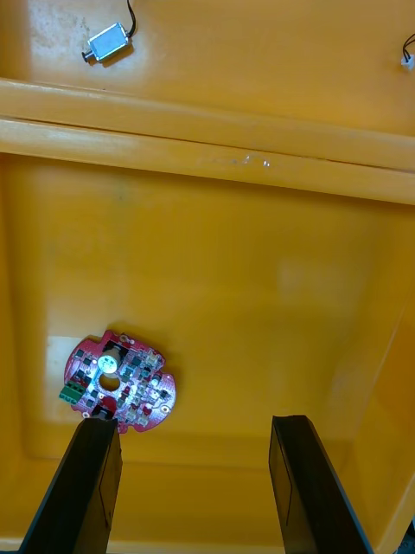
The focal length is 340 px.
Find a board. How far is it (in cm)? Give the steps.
Position in the image: (118, 391)
Endpoints: (67, 360), (174, 405)
Size in pixels = sqrt((174 - 67)^2 + (405 - 360)^2) = 116 px
True size: about 9.2 cm
Depth = focal length * true size / size in pixels = 340 * 9.2 / 116 = 27.0 cm
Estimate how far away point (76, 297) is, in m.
0.251
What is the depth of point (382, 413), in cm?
27.8
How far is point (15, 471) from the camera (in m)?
0.286
